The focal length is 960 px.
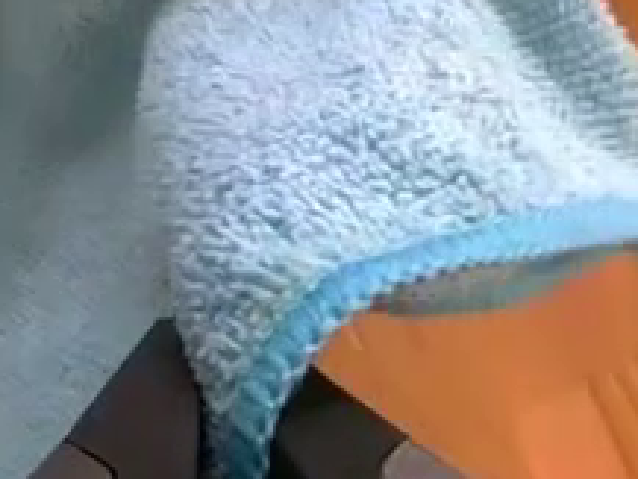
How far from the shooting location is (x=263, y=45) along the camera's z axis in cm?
11.6

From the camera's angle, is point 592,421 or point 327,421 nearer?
point 327,421

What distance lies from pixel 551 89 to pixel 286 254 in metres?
0.05

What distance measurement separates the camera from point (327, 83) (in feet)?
0.36

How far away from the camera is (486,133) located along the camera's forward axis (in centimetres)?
11.1

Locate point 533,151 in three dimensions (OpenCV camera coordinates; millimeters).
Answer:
(23, -10, 114)

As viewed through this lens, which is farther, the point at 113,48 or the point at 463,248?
the point at 113,48

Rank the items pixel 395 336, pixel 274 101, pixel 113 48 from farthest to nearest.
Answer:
pixel 395 336
pixel 113 48
pixel 274 101

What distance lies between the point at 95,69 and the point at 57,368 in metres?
0.05

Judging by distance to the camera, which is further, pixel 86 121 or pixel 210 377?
pixel 86 121

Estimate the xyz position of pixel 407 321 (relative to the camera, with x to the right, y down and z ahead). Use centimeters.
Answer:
(1.6, 1.5, 18.9)

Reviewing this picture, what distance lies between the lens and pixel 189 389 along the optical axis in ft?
0.28

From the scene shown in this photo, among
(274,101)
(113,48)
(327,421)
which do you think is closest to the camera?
(327,421)

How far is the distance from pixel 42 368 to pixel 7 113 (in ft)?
0.15

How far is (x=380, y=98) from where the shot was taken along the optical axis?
11.0cm

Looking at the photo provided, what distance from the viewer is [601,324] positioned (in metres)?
0.20

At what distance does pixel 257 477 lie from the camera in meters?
0.08

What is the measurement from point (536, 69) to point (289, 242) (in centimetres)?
4.9

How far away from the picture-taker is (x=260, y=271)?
0.303ft

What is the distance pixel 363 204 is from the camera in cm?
9.9

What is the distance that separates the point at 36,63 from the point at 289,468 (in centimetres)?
11.3

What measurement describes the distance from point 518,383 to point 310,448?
12.6 cm

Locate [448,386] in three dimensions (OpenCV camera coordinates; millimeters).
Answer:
(23, 28, 191)
